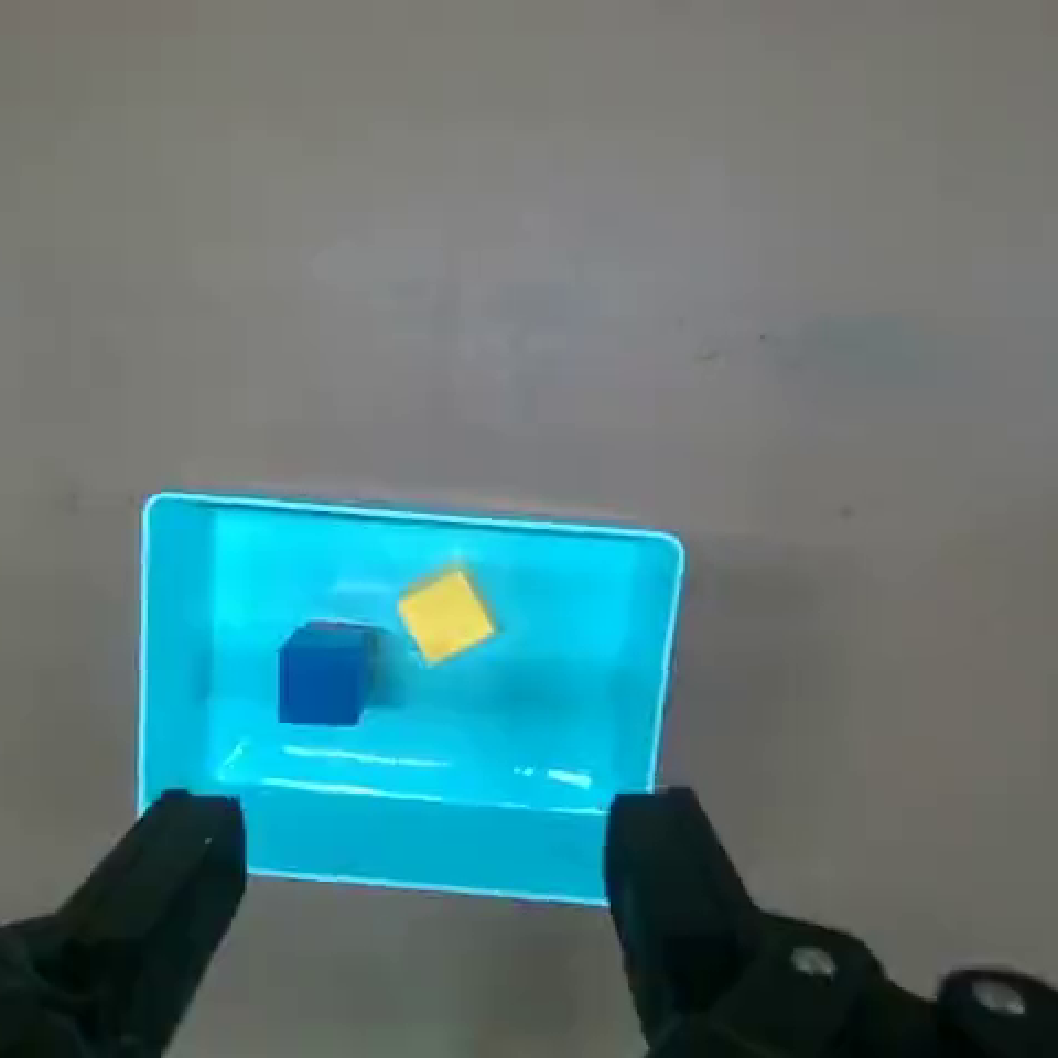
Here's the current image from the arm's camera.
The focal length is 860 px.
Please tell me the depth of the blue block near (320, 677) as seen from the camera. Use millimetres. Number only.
517
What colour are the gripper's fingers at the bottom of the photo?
The gripper's fingers are black.
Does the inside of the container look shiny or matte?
It looks shiny, with bright reflections near its lower side.
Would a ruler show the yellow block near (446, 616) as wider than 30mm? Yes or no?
yes
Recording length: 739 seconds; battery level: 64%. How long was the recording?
739 seconds
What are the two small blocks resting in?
They are resting in a rectangular plastic tray.
